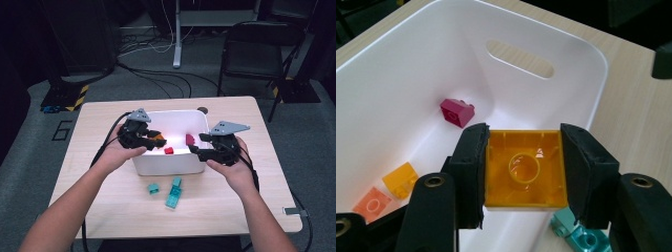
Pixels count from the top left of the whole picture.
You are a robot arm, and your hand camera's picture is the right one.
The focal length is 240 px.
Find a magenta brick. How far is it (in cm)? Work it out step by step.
Location: (455, 110)
Endpoints: (440, 103), (471, 118)
Size in pixels = sqrt((471 - 440)**2 + (118 - 103)**2) = 34 px
True size ~ 4.5 cm
Depth = focal length * true size / size in pixels = 240 * 4.5 / 34 = 31.8 cm
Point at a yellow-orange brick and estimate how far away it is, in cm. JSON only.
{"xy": [523, 175], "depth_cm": 9.8}
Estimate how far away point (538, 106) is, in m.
0.305
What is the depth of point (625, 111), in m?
0.363
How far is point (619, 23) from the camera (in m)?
0.161
